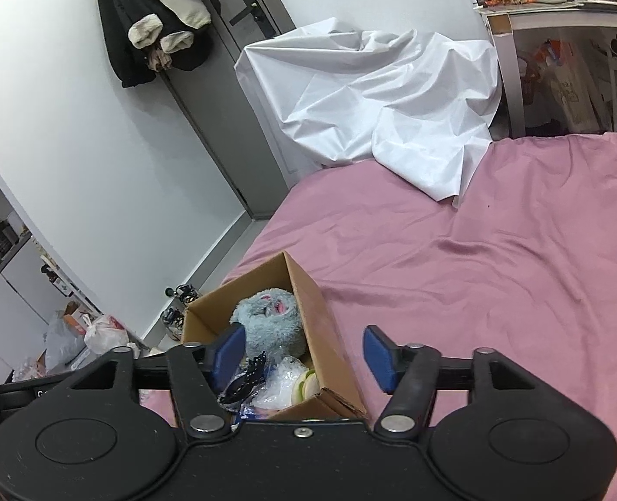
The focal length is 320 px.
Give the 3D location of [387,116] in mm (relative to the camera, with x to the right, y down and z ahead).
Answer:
(174, -291, 650)

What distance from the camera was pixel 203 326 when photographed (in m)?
0.40

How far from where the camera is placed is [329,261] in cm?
47.1

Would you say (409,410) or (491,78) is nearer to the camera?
(409,410)

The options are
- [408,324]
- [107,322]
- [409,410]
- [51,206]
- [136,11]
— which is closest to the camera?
[409,410]

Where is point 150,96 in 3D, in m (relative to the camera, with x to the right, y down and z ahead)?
(-0.749, -0.740, 1.287)

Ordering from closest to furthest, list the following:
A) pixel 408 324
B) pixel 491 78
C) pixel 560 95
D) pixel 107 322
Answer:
pixel 408 324 → pixel 491 78 → pixel 560 95 → pixel 107 322

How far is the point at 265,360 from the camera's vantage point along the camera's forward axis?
31.0cm

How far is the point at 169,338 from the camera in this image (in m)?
1.31

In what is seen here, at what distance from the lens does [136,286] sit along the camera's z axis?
4.207 feet

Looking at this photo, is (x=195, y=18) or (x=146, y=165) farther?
(x=146, y=165)

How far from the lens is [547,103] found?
63.3cm

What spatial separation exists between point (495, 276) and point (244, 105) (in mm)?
1271

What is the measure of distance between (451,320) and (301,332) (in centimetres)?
15.7

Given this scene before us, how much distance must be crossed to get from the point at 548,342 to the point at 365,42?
846mm

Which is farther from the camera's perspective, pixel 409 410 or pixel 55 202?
pixel 55 202

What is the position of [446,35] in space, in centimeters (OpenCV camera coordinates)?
(41.1, -63.7, 73.9)

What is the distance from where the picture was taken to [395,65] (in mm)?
723

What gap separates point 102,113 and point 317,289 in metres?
1.32

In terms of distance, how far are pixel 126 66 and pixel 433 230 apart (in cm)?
134.6

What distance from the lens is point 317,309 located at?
0.33 meters

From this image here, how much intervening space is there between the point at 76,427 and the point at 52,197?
1.35m

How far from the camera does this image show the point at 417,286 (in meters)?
0.35
